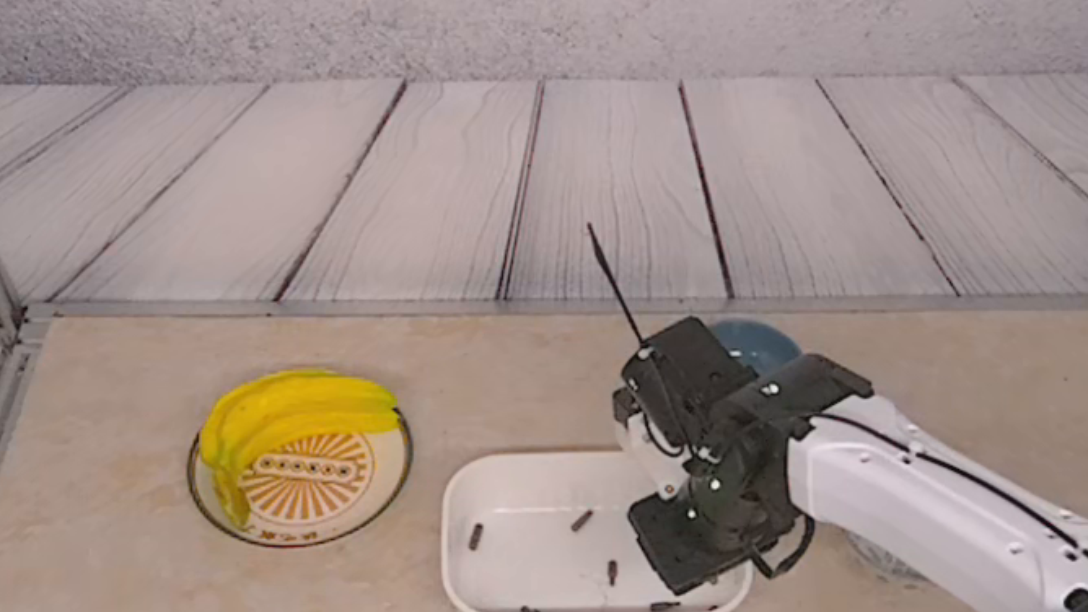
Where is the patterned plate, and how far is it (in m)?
(302, 492), 1.083 m
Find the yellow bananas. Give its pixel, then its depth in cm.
(248, 417), 107.5 cm
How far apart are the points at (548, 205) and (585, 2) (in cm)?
21.3
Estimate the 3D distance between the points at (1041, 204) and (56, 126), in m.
0.93
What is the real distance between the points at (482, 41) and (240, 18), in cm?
20.4
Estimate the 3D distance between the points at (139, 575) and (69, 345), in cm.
30.3
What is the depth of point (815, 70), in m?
1.07
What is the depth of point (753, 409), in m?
0.68
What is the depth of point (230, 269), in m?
1.24
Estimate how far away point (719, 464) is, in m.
0.69
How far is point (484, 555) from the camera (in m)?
1.05
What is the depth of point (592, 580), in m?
1.02
